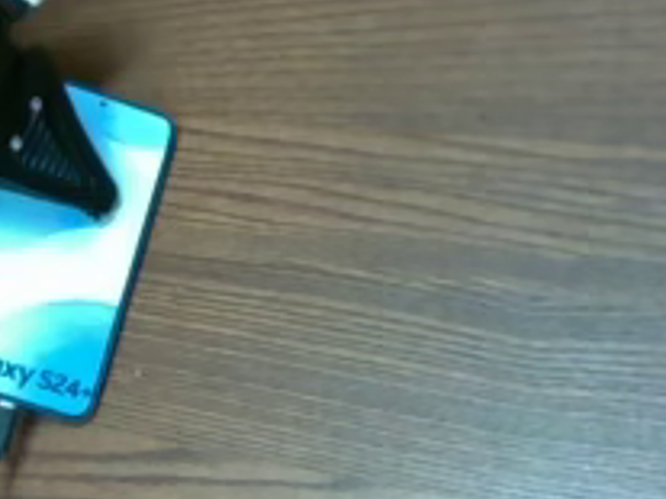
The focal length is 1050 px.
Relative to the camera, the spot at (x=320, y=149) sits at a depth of 503 mm.
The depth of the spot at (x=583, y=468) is 423 mm.
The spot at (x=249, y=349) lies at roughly 467 mm from the camera.
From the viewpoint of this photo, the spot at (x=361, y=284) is 471 mm away.
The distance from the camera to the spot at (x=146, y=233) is 497 mm.
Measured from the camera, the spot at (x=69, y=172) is 465 mm away.
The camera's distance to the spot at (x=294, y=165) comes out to 502 mm.
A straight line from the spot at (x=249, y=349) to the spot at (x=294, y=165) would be 93 mm long.
